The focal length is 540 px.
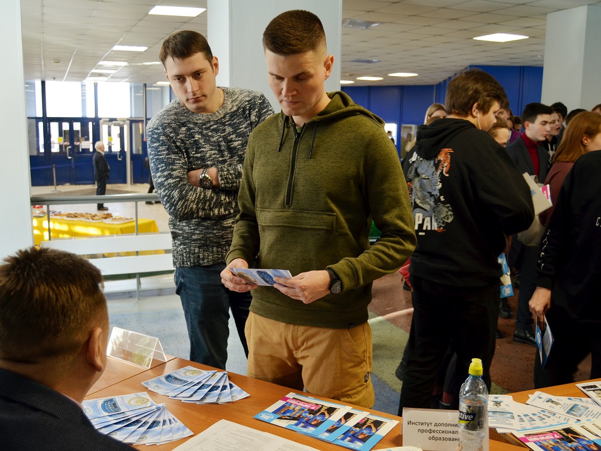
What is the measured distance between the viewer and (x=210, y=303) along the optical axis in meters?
2.13

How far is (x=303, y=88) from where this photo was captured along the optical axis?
1553 mm

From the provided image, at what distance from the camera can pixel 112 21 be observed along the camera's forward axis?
29.3 ft

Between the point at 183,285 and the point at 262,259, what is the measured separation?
24.0 inches

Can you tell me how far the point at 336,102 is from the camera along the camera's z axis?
5.33ft

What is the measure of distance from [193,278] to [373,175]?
3.04ft

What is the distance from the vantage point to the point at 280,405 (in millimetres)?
1555

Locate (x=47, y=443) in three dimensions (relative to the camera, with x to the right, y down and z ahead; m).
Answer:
(-0.41, 0.35, 0.87)

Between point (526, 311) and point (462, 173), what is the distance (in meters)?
2.35

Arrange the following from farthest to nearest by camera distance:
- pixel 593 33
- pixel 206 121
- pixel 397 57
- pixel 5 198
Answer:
1. pixel 397 57
2. pixel 593 33
3. pixel 5 198
4. pixel 206 121

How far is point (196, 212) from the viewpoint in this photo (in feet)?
6.87

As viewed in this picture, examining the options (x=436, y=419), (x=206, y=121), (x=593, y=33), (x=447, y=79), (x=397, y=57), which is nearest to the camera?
(x=436, y=419)

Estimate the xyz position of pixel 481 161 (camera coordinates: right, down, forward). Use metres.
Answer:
(0.74, -0.26, 2.23)

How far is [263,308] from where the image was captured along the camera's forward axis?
168cm

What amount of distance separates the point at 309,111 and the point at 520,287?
324 centimetres

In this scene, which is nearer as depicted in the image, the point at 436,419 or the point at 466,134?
the point at 436,419

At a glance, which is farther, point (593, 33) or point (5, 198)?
point (593, 33)

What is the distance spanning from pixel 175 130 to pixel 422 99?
18520mm

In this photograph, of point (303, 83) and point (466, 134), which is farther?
point (466, 134)

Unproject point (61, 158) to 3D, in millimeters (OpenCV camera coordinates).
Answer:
(-8879, -2471, 20048)

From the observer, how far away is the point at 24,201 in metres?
4.26

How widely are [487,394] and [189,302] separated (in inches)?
46.6

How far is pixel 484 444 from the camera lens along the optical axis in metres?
1.30
